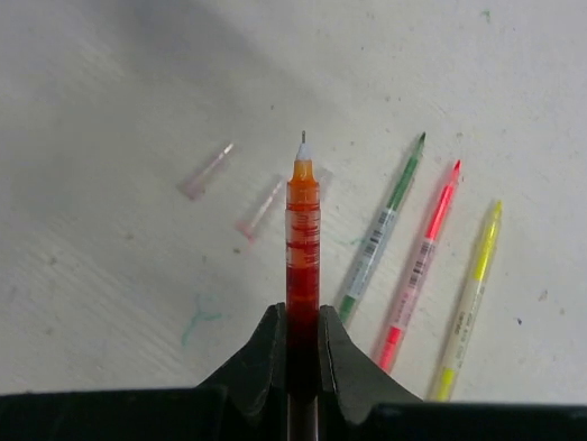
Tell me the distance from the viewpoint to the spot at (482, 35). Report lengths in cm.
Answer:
24.2
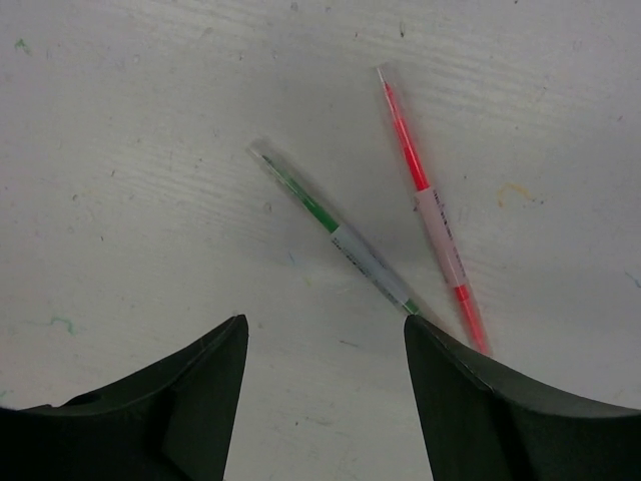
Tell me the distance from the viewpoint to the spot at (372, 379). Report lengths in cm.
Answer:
21.5
